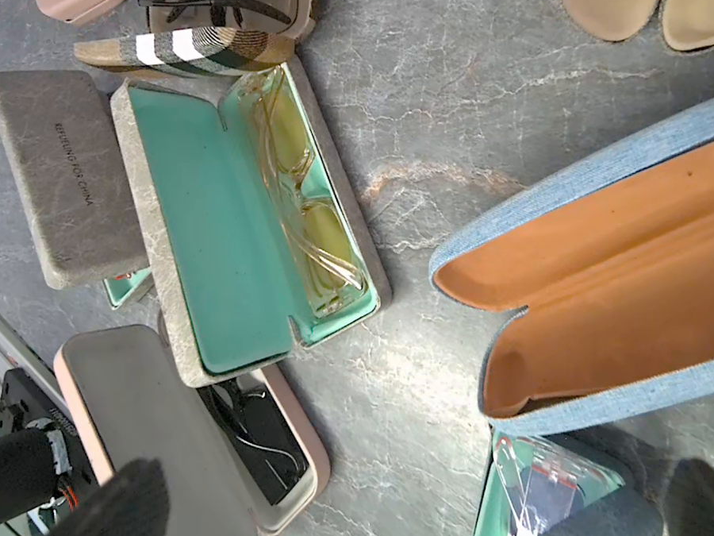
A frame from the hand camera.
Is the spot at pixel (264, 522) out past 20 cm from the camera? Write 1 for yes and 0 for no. 1
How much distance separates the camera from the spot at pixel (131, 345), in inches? The depth is 15.0 in.
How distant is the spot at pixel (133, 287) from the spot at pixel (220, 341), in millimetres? The distance is about 201 mm.
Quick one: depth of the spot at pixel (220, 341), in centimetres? Estimated at 27.9 cm.
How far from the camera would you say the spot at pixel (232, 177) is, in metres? About 0.324 m from the camera.
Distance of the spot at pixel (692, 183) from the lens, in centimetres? 20.1 cm from the camera.
